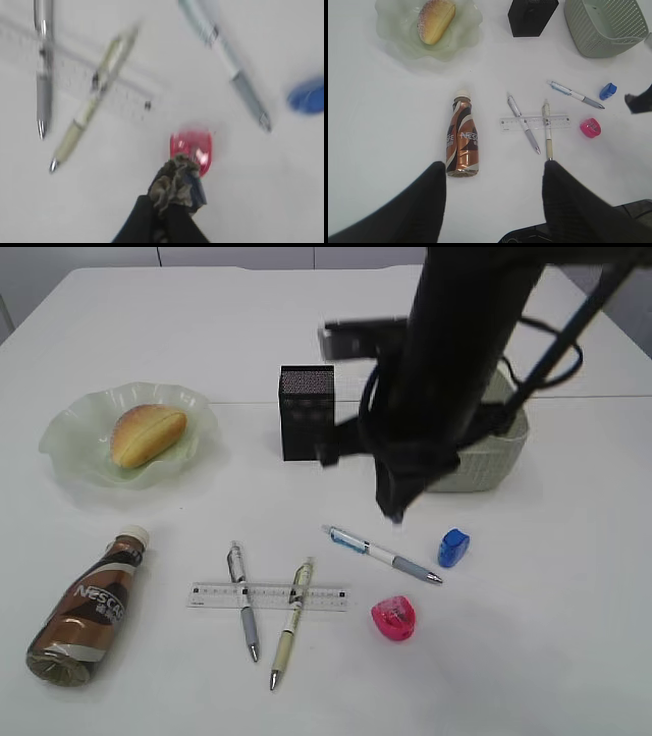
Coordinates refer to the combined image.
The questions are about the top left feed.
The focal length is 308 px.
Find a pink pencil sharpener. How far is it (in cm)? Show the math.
Location: (191, 146)
Endpoints: (169, 153), (212, 153)
Size in pixels = 212 - 169 = 43 px
Actual size ≈ 3.8 cm
Depth = focal length * actual size / size in pixels = 308 * 3.8 / 43 = 27.2 cm
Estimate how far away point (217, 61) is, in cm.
26.6
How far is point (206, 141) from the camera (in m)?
0.27
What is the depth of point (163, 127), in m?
0.28
